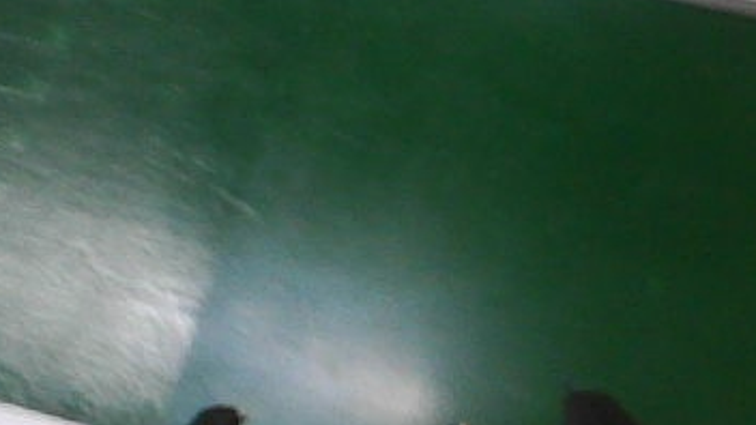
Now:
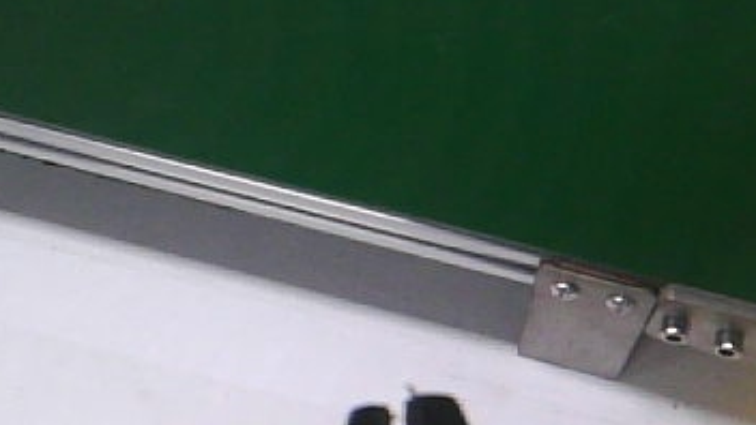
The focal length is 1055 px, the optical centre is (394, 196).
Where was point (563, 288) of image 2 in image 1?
out of view
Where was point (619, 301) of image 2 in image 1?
out of view
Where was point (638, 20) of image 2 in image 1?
[497, 186]
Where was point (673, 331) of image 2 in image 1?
out of view
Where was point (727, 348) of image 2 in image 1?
out of view
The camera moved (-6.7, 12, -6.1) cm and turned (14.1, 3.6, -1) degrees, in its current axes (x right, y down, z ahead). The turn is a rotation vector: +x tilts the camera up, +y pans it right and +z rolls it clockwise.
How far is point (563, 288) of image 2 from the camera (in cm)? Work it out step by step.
In image 1: out of view, so can't triangulate
Depth ≈ 29.6 cm
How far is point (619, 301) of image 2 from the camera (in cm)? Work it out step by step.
In image 1: out of view, so can't triangulate
Depth ≈ 29.3 cm
